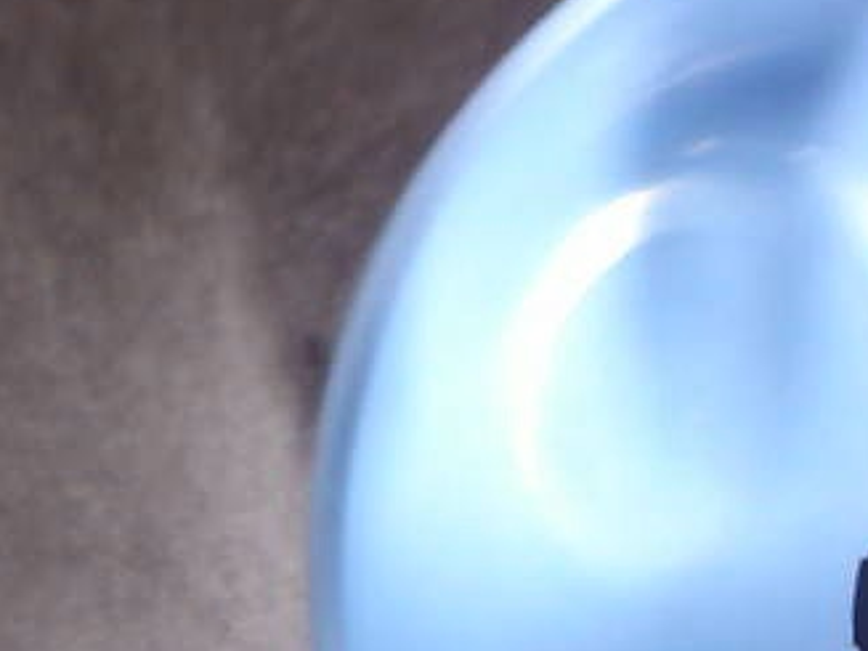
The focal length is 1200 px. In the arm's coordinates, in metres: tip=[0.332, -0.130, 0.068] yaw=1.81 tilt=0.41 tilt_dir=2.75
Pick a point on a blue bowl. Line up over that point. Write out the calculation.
Blue bowl: at (829, 245)
Going straight down, the gripper lands at: (381, 546)
Offset right in the image ≈ 0.072 m
Offset up in the image ≈ 0.036 m
Image right, in the arm's axes = (cos(yaw), sin(yaw)) = (cos(1.81), sin(1.81)) = (-0.237, 0.972)
Image up, in the arm's axes = (-sin(yaw), cos(yaw)) = (-0.972, -0.237)
Move = offset right × image right + offset up × image up = 0.072 × (-0.237, 0.972) + 0.036 × (-0.972, -0.237) = (-0.052, 0.061) m
New position = tip + move = (0.332, -0.130) + (-0.052, 0.061) = (0.280, -0.069) m
Length of the move = √((-0.052)² + 0.061²) = 0.080 m
Lined up before the move (within 0.02 m)? 0.080 ≥ 0.02, so no
